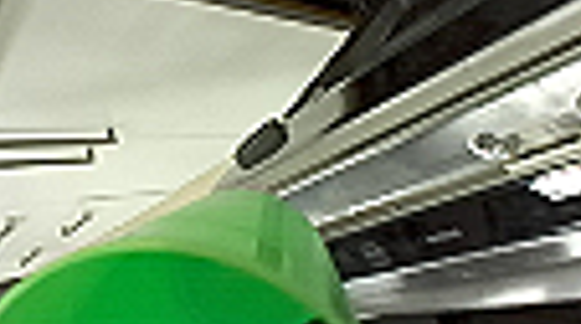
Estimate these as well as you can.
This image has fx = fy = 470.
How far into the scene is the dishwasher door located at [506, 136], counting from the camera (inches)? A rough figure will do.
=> 8 inches
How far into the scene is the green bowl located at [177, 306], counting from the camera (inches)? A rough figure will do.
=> 6 inches
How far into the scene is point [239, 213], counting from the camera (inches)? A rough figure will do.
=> 5 inches
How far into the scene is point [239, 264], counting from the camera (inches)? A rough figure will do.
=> 4 inches
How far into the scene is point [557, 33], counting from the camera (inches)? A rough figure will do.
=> 7 inches
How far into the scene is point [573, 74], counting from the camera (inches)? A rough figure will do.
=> 7 inches
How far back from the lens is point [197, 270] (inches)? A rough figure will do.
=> 6 inches
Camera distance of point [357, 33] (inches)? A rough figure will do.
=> 26 inches
